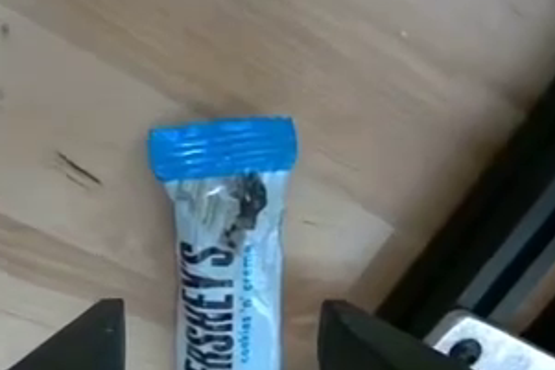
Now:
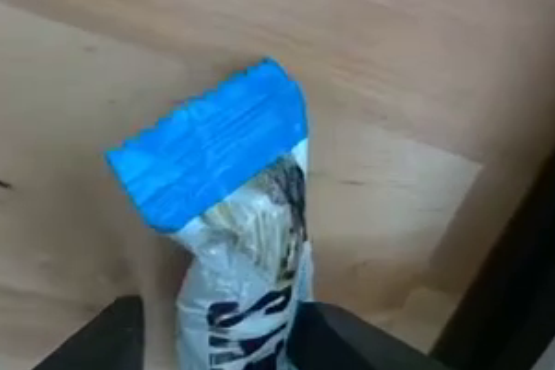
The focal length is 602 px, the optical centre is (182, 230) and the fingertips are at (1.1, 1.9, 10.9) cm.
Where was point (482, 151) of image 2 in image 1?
[395, 220]
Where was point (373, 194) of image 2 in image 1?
[324, 232]
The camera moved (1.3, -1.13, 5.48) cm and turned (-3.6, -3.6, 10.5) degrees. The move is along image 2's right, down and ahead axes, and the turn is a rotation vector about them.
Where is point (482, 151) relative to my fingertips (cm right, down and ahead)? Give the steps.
Same point in image 1: (395, 220)
Lens distortion: small
Without the rotation = (395, 220) rotated by (3.6, 3.6, -10.5) degrees = (430, 138)
Disparity in x = 430 - 482 = -52 px
Pixels from centre = 430 - 182 = 248 px
Depth = (focal length · move right - pixels from centre · move ahead) / disparity = (602 · 1.3 - 248 · 5.48) / (-52) = (782.6 - 1359.04) / (-52) = -576.44 / (-52) = 11.1 cm
Right of the camera = (x - centre x) · depth / focal length = (482 - 182) · 11.1 / 602 = 5.5 cm
Down from the camera = (y - centre y) · depth / focal length = (151 - 230) · 11.1 / 602 = -1.5 cm
Offset = (right, down, depth) - fingertips = (5.5, -1.5, 11.1) - (1.1, 1.9, 10.9) = (4.4, -3.4, 0.2) cm
If I closed now, would that point be between the fingertips? no
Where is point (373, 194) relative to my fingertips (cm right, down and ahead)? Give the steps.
Same point in image 1: (324, 232)
Lens distortion: small
Without the rotation = (324, 232) rotated by (3.6, 3.6, -10.5) degrees = (359, 164)
Disparity in y = 164 - 194 = -30 px
Pixels from centre = 164 - 230 = -66 px
Depth = (focal length · move down - pixels from centre · move ahead) / disparity = (602 · (-1.13) - (-66) · 5.48) / (-30) = (-680.26 - (-361.68)) / (-30) = -318.58 / (-30) = 10.6 cm
Right of the camera = (x - centre x) · depth / focal length = (373 - 182) · 10.6 / 602 = 3.4 cm
Down from the camera = (y - centre y) · depth / focal length = (194 - 230) · 10.6 / 602 = -0.6 cm
Offset = (right, down, depth) - fingertips = (3.4, -0.6, 10.6) - (1.1, 1.9, 10.9) = (2.3, -2.5, -0.3) cm
If I closed now, would that point be between the fingertips? no
